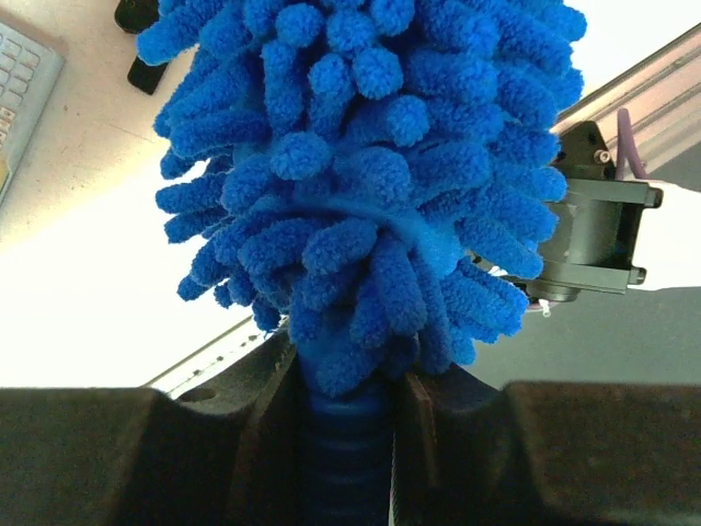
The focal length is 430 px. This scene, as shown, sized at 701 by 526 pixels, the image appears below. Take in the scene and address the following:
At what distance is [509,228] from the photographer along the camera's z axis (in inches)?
3.92

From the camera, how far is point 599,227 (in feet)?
0.83

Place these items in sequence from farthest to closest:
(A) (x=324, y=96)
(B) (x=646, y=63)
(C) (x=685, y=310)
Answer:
(C) (x=685, y=310)
(B) (x=646, y=63)
(A) (x=324, y=96)

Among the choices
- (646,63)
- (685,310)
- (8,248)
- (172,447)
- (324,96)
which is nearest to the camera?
(172,447)

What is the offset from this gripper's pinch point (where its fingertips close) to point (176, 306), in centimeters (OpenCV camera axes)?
(-15.3, 2.1, 23.1)

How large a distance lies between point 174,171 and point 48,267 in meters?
0.32

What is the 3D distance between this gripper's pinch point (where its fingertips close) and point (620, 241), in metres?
0.20

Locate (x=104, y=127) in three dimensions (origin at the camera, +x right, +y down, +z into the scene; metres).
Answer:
(-0.196, -0.107, 0.340)

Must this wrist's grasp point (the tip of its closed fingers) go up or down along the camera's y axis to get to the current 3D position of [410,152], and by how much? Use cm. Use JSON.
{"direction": "up", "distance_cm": 4.1}

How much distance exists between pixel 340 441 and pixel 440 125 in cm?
7.2

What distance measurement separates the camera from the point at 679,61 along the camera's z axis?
38.4cm

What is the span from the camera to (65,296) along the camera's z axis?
0.37 metres

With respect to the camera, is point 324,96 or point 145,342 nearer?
point 324,96

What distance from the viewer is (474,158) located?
8.5 cm

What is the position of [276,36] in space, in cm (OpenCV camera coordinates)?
(-1.6, -4.8, 9.1)

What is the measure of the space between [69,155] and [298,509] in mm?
350

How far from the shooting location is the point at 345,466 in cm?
9.8

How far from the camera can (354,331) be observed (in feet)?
0.30

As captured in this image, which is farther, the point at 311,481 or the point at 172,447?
the point at 311,481

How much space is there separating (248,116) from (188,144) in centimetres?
1.5

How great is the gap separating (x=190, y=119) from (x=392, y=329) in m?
0.07

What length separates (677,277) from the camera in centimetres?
24.7

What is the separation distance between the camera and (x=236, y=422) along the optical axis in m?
0.05

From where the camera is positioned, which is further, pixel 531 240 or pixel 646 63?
pixel 646 63

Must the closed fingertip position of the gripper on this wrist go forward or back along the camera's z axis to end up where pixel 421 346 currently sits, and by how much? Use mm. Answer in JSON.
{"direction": "back", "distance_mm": 53}

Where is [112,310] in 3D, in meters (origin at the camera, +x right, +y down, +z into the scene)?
(-0.209, 0.042, 0.375)

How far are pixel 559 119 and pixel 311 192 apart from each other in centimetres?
36.2
